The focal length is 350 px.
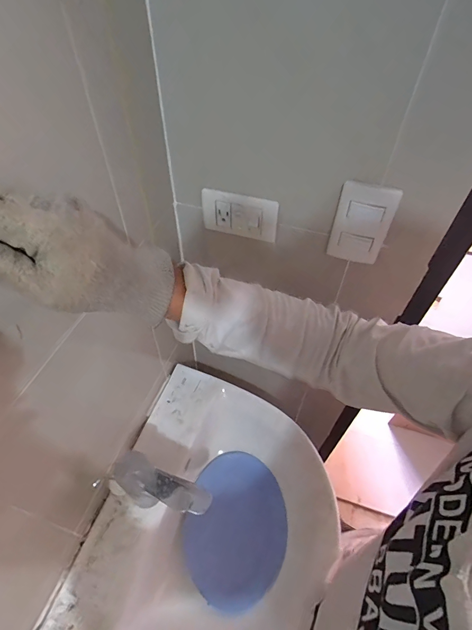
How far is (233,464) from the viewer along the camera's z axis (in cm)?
68.0

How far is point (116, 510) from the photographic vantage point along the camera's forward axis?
58.2 centimetres

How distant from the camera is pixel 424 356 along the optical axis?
1.010 ft

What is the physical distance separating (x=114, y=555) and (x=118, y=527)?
0.126 ft

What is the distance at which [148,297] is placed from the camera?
0.952 ft

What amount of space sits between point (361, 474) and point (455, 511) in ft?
4.290

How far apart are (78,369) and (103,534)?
27.5cm

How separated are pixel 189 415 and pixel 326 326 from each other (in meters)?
0.412

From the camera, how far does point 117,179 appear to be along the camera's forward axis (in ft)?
1.299

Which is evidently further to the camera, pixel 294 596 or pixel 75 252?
pixel 294 596

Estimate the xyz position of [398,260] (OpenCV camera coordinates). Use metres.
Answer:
(0.221, -0.074, 0.478)

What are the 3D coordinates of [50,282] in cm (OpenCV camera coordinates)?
(-12.8, -2.2, 24.4)

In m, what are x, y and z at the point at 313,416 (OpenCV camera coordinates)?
(0.181, 0.237, 0.821)

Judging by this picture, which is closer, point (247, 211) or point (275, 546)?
point (247, 211)

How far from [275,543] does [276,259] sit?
1.678ft

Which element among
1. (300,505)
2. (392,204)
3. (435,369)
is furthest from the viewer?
(300,505)

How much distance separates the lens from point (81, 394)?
2.079ft

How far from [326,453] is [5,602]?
65.3cm

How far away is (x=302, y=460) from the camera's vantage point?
65.9cm

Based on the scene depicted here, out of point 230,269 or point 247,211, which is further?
point 230,269

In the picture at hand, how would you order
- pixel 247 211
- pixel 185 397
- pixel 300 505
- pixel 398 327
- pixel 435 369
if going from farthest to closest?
pixel 185 397 → pixel 300 505 → pixel 247 211 → pixel 398 327 → pixel 435 369

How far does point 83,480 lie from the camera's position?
58.0 centimetres

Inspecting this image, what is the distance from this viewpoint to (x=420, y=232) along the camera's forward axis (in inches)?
17.14
